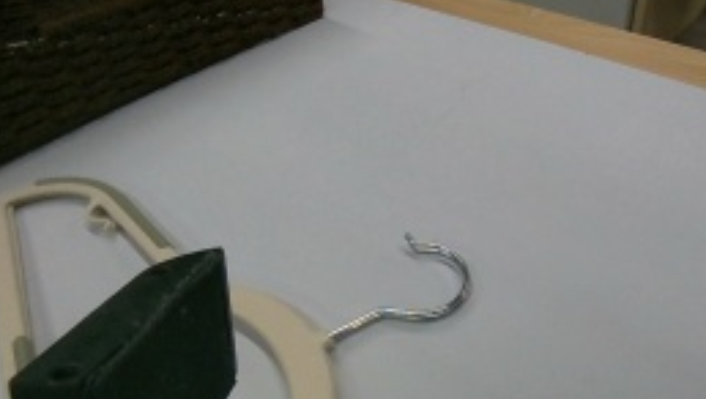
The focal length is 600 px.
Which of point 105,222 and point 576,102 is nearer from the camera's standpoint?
point 105,222

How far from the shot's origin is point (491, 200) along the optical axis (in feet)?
1.089

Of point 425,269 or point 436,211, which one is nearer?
point 425,269

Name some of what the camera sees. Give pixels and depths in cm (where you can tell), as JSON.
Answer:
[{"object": "loose hanger", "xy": [294, 375]}, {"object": "basket", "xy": [58, 4], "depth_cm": 40.8}]

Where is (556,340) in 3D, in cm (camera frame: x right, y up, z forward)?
(9.1, -6.3, 25.3)

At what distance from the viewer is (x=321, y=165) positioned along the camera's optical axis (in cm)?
38.1

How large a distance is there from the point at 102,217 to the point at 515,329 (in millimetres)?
246

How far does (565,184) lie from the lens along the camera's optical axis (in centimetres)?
33.4

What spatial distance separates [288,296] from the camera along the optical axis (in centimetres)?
29.9

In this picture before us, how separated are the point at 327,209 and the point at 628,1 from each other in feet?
4.462

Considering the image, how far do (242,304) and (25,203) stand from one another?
17.9 centimetres

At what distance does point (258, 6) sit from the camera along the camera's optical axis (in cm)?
50.5

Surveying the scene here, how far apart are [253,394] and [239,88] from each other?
0.899 feet

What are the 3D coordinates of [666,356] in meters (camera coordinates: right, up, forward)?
(0.135, -0.068, 0.237)

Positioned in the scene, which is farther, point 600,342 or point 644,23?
point 644,23

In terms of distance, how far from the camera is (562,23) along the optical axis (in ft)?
1.757

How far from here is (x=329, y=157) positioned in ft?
1.268

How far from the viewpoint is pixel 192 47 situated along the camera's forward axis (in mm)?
483
